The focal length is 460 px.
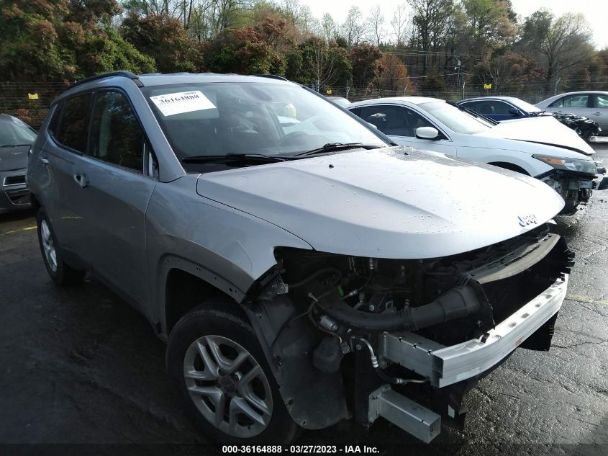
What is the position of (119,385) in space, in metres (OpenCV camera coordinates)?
(-1.21, 1.04, 3.03)

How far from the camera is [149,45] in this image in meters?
23.2

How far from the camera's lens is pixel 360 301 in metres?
2.11

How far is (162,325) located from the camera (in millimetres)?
2660

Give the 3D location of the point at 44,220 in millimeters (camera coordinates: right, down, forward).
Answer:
(-2595, -72, 4609)

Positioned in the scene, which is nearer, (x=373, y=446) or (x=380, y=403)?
(x=380, y=403)

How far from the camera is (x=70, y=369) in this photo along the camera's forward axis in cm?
324

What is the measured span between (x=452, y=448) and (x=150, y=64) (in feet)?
73.7

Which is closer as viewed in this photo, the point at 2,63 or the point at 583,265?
the point at 583,265

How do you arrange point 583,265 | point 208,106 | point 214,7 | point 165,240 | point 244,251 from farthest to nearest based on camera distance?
1. point 214,7
2. point 583,265
3. point 208,106
4. point 165,240
5. point 244,251

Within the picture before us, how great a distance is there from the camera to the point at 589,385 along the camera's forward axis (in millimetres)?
2941

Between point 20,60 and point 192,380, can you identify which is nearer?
point 192,380

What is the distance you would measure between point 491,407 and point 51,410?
104 inches

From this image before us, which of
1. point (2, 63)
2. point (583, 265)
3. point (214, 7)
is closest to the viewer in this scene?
point (583, 265)

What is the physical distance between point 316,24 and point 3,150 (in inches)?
1748

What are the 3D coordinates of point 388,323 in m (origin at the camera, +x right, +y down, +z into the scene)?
(0.35, 0.40, 1.90)

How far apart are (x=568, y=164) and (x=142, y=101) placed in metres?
5.26

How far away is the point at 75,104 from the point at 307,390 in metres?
3.29

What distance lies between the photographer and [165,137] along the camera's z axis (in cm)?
268

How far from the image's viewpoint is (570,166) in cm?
581

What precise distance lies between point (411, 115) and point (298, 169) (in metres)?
5.02

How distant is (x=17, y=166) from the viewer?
7398mm

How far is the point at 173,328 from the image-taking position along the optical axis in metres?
2.46
